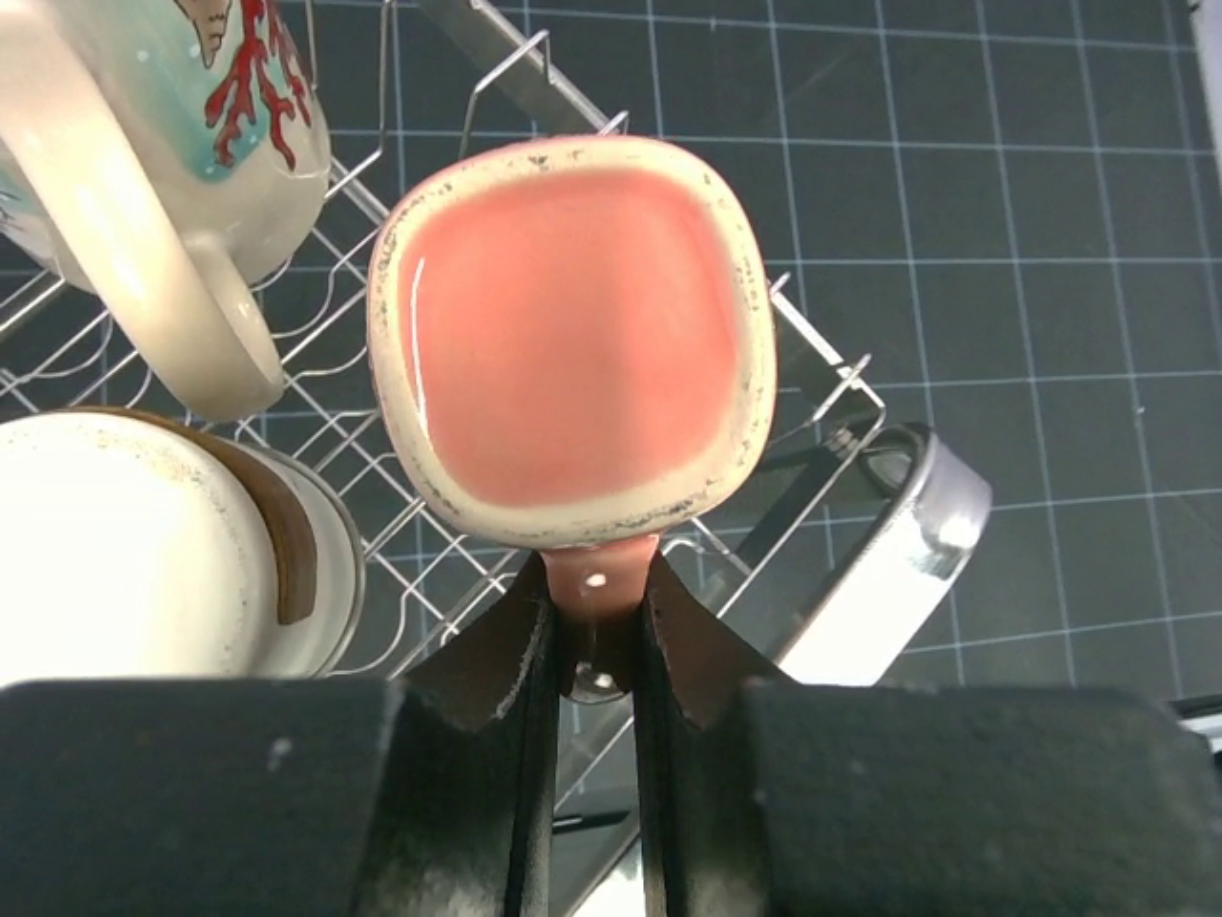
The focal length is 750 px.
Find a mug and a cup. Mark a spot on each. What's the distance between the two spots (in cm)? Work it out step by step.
Mug: at (167, 148), depth ≈ 15.2 cm
Cup: at (575, 348), depth ≈ 8.3 cm
Gap in the image plane ≈ 10.2 cm
Depth gap = 15.2 - 8.3 = 6.9 cm
Total distance = √(gap in the image plane² + depth gap²) = √(10.2² + 6.9²) = 12.3 cm
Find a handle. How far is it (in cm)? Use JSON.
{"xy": [180, 304], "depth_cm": 14.3}
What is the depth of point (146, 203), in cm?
13.4
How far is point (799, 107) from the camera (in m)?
0.65
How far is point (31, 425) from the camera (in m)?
0.12
